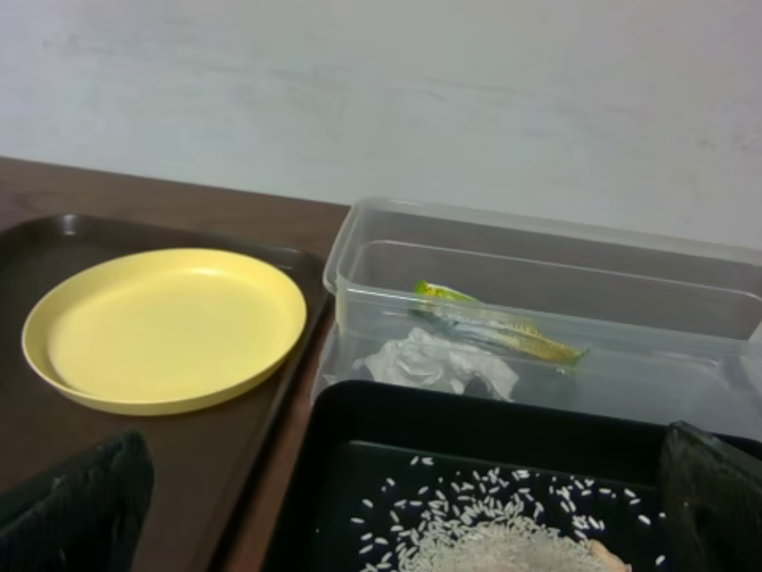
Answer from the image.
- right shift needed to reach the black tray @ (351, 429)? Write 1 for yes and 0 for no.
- 0
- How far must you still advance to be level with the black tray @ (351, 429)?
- 17.2 cm.
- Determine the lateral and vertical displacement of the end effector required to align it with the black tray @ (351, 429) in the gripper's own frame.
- 2.6 cm left; 13.6 cm down.
